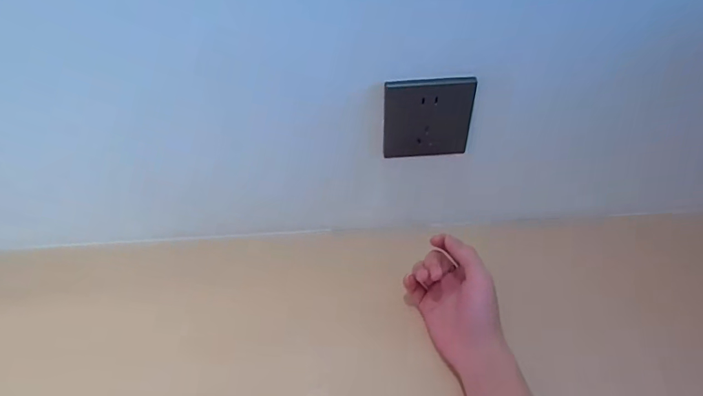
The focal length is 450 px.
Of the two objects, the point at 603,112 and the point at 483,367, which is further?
the point at 603,112

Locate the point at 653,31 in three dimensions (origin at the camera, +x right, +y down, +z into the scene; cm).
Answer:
(50.0, -27.6, 74.7)

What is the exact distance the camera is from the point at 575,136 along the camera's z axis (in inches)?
31.44

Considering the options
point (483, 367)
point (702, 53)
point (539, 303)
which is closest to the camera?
point (483, 367)

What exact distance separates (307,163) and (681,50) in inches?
24.88

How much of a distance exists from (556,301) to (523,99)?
44.8cm

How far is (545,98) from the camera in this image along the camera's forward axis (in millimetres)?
813

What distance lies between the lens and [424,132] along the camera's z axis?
449 millimetres

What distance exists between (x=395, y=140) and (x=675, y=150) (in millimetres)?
513

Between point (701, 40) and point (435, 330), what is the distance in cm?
65.9

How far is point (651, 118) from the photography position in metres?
0.722

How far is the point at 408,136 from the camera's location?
17.80 inches

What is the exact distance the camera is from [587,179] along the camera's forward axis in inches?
30.98

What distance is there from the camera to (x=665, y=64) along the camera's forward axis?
72.6 cm

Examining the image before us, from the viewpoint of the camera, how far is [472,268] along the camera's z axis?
412 mm

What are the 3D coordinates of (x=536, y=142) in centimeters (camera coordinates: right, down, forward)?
(34.5, -10.4, 84.0)

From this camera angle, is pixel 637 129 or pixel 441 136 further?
pixel 637 129

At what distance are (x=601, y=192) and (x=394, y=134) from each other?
505 mm

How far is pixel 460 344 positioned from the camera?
1.337ft

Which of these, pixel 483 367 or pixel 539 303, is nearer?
pixel 483 367

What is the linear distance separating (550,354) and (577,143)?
1.439 ft

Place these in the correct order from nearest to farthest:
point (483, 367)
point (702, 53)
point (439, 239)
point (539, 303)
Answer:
point (483, 367) → point (439, 239) → point (539, 303) → point (702, 53)

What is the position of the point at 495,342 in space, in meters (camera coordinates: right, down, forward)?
(0.123, 0.124, 0.386)
